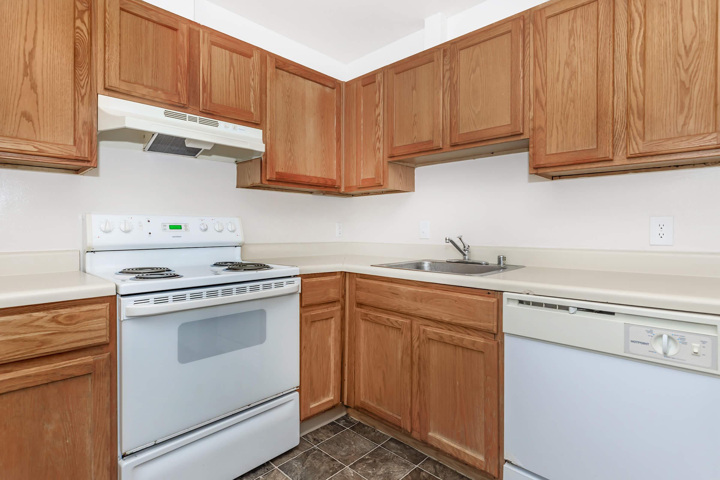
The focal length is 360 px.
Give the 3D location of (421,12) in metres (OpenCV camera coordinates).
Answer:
(0.38, -1.41, 2.24)

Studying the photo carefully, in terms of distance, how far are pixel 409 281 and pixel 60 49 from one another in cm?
175

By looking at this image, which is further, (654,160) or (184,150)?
(184,150)

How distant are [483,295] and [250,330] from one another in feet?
3.40

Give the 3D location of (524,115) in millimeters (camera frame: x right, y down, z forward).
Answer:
(770, -579, 1685)

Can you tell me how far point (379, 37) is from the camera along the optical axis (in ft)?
8.32

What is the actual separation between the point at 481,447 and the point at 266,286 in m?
1.16

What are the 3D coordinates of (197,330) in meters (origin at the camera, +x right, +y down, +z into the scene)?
(-0.66, 0.37, 1.46)

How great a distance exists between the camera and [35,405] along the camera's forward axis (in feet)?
3.77

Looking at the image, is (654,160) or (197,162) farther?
(197,162)

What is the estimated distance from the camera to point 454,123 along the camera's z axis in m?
1.92

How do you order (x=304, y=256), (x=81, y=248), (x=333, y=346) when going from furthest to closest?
(x=304, y=256)
(x=333, y=346)
(x=81, y=248)

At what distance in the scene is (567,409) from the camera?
1.27 meters

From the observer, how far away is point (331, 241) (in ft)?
9.21

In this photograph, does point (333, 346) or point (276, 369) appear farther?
point (333, 346)

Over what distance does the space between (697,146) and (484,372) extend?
1.14 m

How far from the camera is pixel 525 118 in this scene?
1685 mm

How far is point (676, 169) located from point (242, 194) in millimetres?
2213

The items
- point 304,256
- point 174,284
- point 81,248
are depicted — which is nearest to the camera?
point 174,284

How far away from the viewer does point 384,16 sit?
2.29 metres

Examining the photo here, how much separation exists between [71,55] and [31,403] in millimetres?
1301

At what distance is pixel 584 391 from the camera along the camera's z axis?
1234 millimetres

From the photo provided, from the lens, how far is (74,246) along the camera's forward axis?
1680mm
